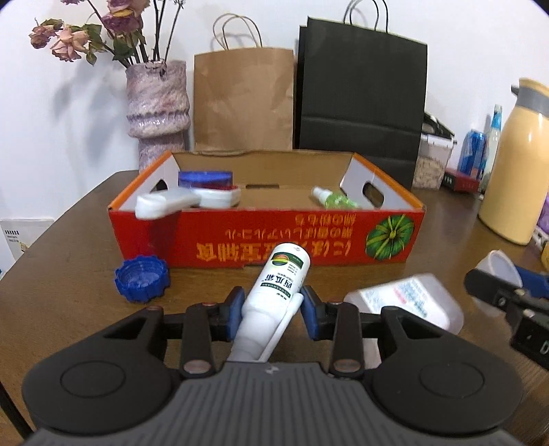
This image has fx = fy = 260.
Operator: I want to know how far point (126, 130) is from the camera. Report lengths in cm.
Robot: Roughly 51.8 centimetres from the viewpoint.
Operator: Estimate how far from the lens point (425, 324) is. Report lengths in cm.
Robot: 7.9 centimetres.
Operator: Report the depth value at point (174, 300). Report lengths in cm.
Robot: The depth is 21.3 centimetres.
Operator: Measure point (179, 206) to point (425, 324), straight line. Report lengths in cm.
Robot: Just about 19.5 centimetres.
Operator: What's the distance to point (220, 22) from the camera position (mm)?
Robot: Around 407 millimetres.
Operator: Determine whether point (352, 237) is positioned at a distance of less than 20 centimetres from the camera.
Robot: No.
